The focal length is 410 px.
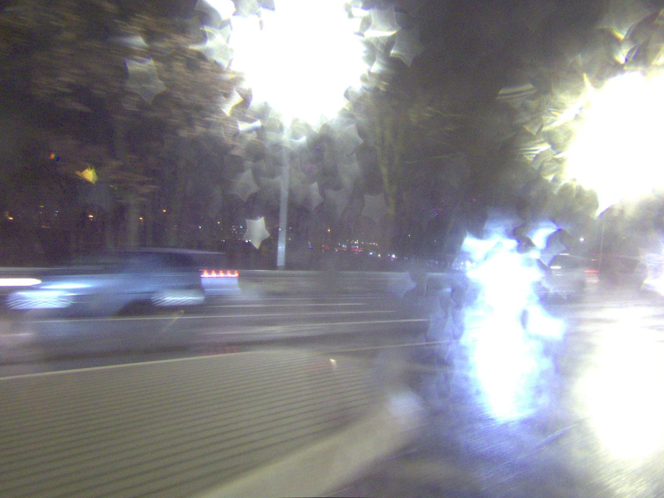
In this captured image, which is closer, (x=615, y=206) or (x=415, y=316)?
(x=415, y=316)

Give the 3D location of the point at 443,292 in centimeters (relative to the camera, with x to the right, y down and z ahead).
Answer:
(424, 159, 1565)

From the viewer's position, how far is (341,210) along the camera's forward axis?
98.6 feet

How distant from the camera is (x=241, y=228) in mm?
17500

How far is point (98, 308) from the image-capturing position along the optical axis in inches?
346

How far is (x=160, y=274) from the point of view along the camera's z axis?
9221 millimetres

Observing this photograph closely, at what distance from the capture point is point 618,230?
30.3 m

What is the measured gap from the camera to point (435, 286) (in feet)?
51.3

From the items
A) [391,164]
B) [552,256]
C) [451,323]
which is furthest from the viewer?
[391,164]

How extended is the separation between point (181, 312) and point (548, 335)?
7306mm

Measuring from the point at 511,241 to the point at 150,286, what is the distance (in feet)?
80.5

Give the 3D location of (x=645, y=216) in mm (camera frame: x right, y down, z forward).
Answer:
(22216, -2182, 29112)

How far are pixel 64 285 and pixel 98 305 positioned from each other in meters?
0.81

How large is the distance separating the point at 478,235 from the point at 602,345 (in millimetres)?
25309

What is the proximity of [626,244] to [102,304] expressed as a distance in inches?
1331

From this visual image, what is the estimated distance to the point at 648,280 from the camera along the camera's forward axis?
76.8ft

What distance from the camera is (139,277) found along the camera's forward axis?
906 centimetres

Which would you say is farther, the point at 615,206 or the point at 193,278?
the point at 615,206

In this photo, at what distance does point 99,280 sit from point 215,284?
2430 millimetres

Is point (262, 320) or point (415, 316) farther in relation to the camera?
point (415, 316)

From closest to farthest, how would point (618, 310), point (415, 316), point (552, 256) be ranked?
1. point (415, 316)
2. point (618, 310)
3. point (552, 256)

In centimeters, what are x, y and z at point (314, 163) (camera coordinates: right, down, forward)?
(-130, -599, 2997)

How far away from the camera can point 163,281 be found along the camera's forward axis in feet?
30.3
